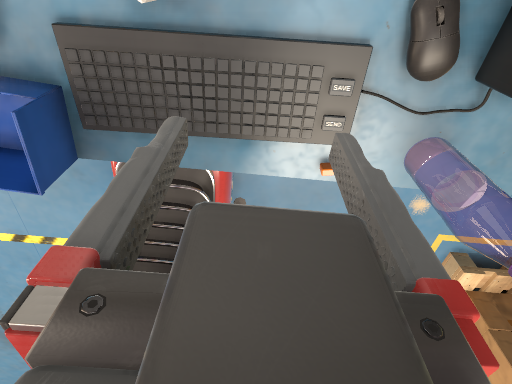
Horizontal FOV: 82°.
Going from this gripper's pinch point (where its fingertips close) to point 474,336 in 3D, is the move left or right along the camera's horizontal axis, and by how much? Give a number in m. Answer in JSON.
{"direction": "right", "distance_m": 0.050}

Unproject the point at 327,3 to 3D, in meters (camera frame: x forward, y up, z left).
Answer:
(0.381, 0.244, -0.093)

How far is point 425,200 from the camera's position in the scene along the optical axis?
1.43 meters

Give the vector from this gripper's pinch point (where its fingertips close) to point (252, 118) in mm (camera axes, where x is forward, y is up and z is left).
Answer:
(290, 84, 8)

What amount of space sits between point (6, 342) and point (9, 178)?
2.75 meters

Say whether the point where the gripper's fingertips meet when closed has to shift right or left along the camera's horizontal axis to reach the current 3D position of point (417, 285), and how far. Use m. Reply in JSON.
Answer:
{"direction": "right", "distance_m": 0.042}

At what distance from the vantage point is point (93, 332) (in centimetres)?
5.2

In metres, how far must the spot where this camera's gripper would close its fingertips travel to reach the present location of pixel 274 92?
0.29

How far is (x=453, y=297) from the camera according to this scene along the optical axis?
77 mm

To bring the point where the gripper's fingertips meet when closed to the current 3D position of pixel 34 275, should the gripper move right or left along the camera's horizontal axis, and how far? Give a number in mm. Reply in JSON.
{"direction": "left", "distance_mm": 54}

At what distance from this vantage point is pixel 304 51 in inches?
15.78

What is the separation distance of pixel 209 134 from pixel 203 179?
57.6 centimetres

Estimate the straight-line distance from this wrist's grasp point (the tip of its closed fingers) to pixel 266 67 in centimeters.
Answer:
28.5

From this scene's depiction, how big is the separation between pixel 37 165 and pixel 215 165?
26.3cm

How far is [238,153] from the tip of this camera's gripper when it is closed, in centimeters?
35.1

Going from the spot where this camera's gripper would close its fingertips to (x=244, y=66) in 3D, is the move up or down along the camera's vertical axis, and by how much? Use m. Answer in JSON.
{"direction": "up", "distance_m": 0.145}

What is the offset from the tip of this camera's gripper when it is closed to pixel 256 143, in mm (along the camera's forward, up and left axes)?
(336, 53, 2)

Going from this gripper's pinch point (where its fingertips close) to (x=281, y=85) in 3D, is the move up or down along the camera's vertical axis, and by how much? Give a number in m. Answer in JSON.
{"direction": "up", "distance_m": 0.125}

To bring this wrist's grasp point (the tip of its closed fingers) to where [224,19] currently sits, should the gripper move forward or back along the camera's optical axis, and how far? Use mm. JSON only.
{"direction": "forward", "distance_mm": 228}

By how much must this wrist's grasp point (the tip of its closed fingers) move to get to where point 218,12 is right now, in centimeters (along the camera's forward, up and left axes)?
(22.4, 20.8, 5.2)
